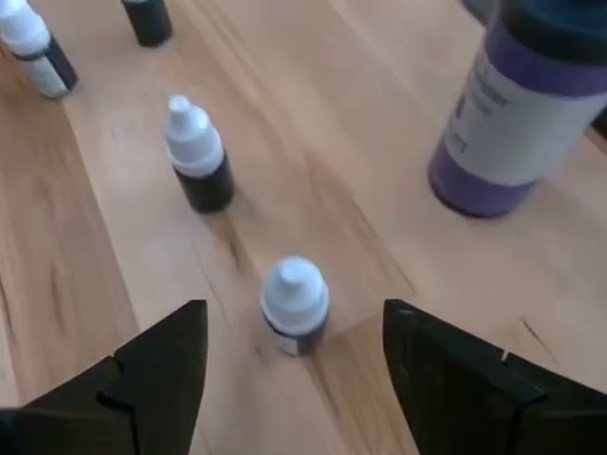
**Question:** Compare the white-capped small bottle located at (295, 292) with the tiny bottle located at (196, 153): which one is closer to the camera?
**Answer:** the white-capped small bottle

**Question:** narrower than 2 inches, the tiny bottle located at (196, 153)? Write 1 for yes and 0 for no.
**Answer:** 1

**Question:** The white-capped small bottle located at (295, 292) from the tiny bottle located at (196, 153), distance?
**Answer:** ~57 millimetres

